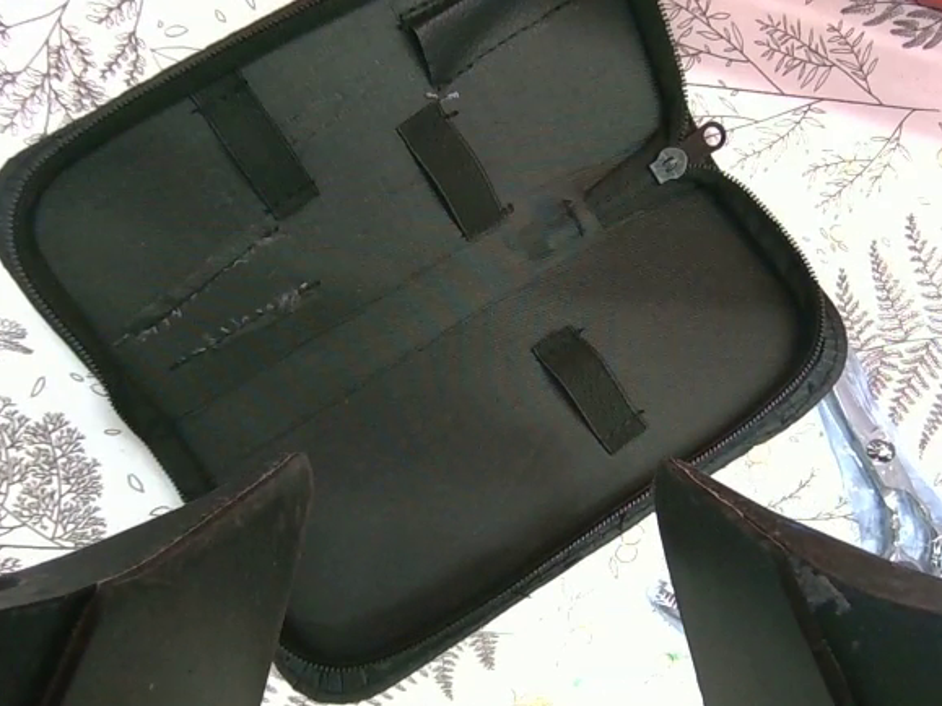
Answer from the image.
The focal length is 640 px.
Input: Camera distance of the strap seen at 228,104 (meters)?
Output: It's about 0.184 meters away.
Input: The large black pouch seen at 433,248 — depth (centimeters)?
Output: Close to 21.1 centimeters.
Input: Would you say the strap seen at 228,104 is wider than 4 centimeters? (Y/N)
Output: N
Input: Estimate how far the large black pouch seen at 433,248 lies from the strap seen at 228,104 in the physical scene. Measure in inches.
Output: It comes to 2.9 inches.
